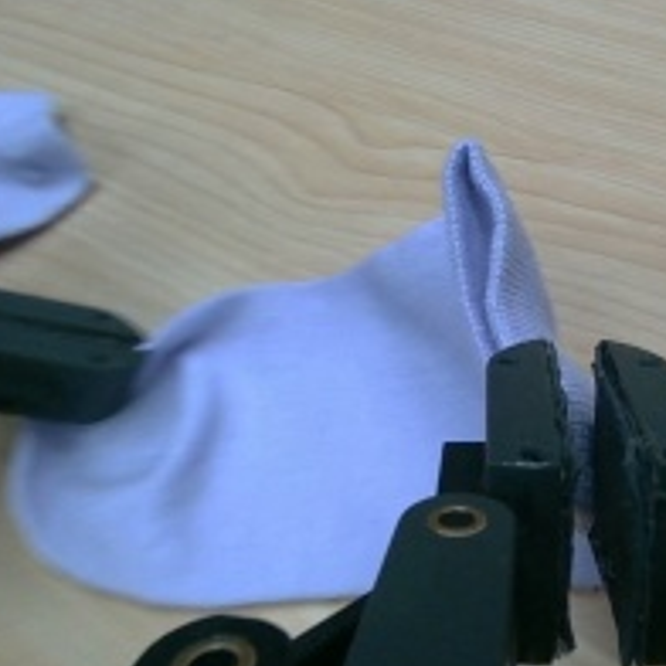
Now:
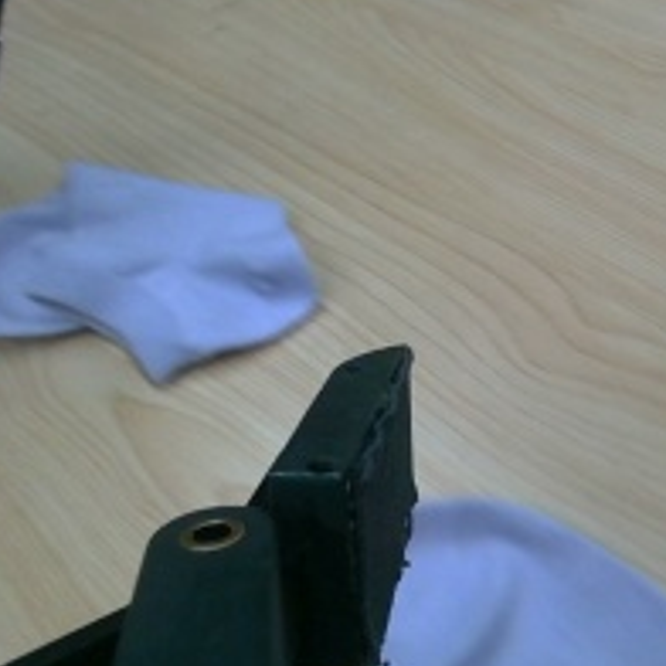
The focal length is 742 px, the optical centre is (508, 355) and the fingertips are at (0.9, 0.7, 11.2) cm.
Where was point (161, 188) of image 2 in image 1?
out of view
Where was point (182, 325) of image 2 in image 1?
out of view
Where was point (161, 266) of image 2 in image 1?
out of view
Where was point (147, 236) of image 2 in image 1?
out of view
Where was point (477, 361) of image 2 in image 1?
[254, 203]
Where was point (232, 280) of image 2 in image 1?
out of view
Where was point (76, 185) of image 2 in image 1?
out of view
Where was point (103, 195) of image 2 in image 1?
out of view
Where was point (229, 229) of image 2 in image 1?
out of view
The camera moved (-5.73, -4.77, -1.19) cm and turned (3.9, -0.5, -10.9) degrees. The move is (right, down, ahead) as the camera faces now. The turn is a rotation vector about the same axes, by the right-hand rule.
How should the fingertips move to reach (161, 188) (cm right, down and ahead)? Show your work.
Match in image 1: out of view, so can't triangulate
Estimated depth ≈ 28.8 cm
Right of the camera ≈ -13.6 cm
Down from the camera ≈ -6.6 cm
Offset = (right, down, depth) - fingertips = (-13.6, -6.6, 28.8) - (0.9, 0.7, 11.2) = (-14.5, -7.3, 17.6) cm
Would the fingertips close on that exact spot? no
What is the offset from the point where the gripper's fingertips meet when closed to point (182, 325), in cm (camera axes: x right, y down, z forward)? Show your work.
Match in image 1: out of view, so can't triangulate
Estimated depth ≈ 25.2 cm
Right of the camera = (x - centre x) × depth / focal length = (182 - 508) × 25.2 / 742 = -11.1 cm
Down from the camera = (y - centre y) × depth / focal length = (325 - 355) × 25.2 / 742 = -1.0 cm
Offset = (right, down, depth) - fingertips = (-11.1, -1.0, 25.2) - (0.9, 0.7, 11.2) = (-12.0, -1.7, 14.0) cm
Would the fingertips close on that exact spot? no
